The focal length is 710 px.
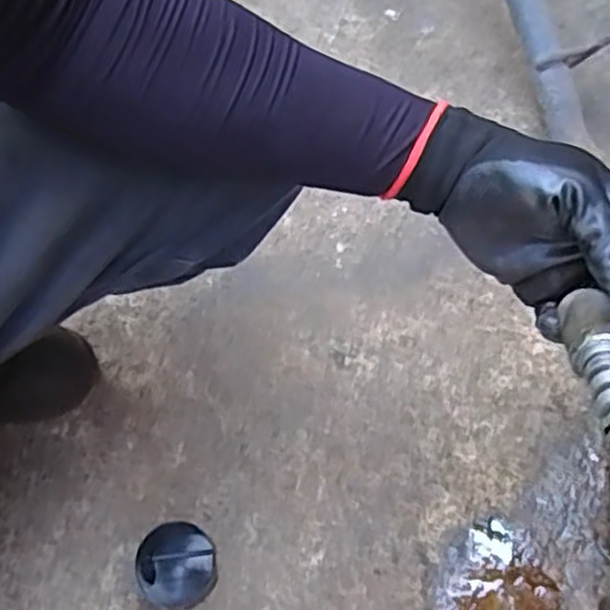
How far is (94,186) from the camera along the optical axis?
397mm

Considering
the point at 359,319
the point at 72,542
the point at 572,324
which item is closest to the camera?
the point at 572,324

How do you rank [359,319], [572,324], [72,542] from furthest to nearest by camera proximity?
1. [359,319]
2. [72,542]
3. [572,324]

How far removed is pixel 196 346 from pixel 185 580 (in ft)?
0.71

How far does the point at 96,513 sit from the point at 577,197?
0.49 metres

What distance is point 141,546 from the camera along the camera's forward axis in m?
0.60

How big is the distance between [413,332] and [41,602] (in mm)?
412

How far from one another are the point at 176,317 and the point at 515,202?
42.5 cm

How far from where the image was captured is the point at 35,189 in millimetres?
397

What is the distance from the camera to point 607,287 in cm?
35.9

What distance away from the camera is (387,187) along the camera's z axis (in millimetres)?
413

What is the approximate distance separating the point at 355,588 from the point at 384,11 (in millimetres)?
702

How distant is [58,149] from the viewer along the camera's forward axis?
15.56 inches

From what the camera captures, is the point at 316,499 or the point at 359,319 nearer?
the point at 316,499

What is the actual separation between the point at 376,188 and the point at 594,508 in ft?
1.31

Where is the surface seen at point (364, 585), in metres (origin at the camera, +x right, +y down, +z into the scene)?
(0.051, 0.239, 0.616)

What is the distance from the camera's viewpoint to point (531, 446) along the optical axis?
667 millimetres

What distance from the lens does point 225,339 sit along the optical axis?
71.2 cm

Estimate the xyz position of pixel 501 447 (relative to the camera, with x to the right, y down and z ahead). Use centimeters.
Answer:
(18.2, 13.2, 66.7)

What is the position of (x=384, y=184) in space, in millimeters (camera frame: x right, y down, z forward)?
(46, -69, 411)

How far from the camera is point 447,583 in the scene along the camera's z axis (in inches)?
24.16

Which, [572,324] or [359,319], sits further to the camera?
[359,319]
